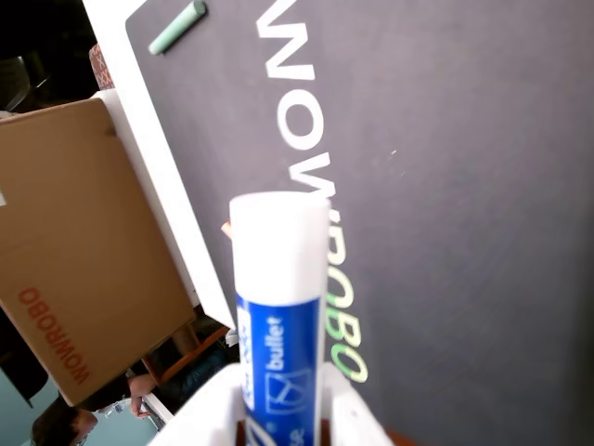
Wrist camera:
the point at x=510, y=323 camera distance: 179 mm
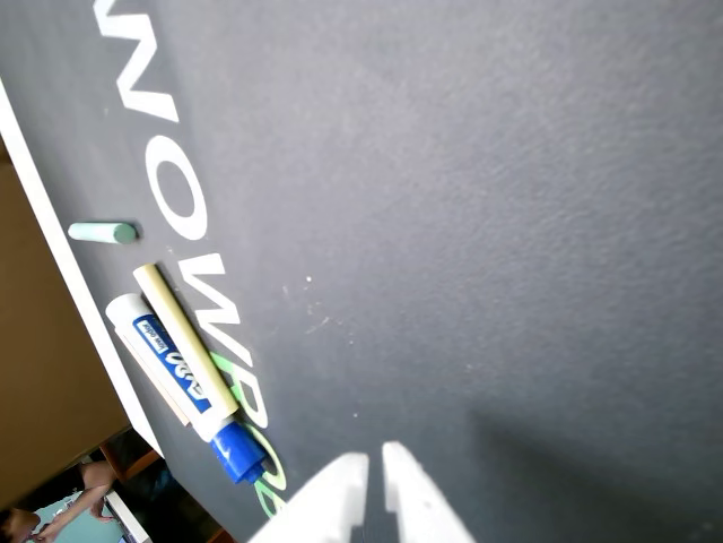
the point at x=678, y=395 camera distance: 63 mm
